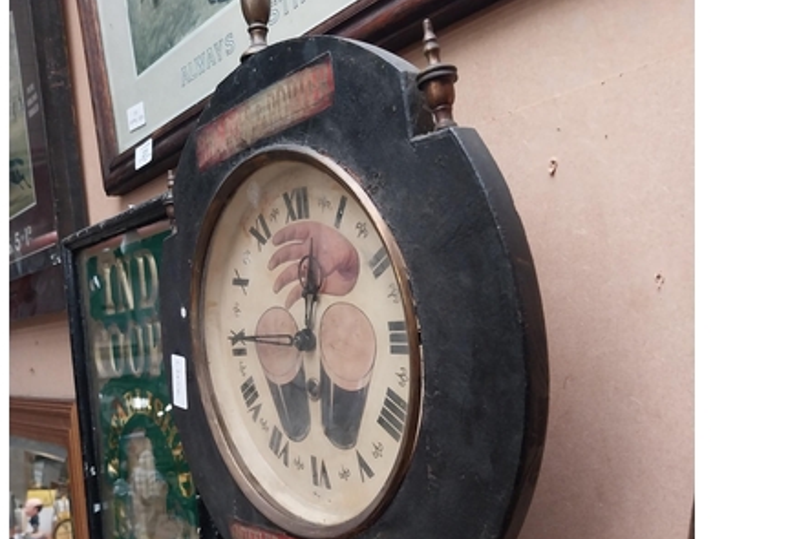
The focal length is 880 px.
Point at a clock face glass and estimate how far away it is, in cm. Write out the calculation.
Location: (308, 346)
Edge pixels: (282, 152), (330, 536)
Size in pixels = √((330 − 282)² + (536 − 152)²) = 387 px
Actual size ≈ 31.2 cm
Depth = focal length × actual size / size in pixels = 880 × 31.2 / 387 = 70.9 cm
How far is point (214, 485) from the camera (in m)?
0.789
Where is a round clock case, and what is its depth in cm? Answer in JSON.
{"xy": [414, 300], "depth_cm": 60.1}
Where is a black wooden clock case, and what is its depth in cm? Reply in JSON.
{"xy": [452, 327], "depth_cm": 58.1}
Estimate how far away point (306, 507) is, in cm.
72.3
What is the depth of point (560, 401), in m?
0.717
